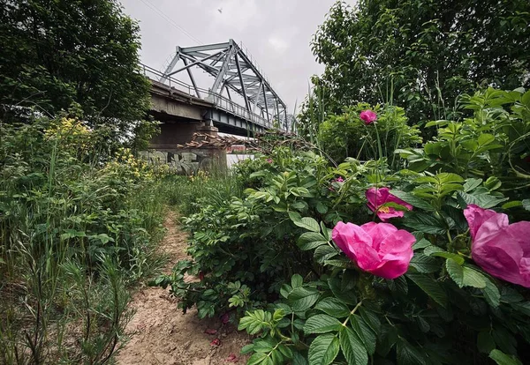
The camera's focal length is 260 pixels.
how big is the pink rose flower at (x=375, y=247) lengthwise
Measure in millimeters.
79
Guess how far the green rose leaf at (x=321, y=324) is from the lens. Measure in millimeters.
255
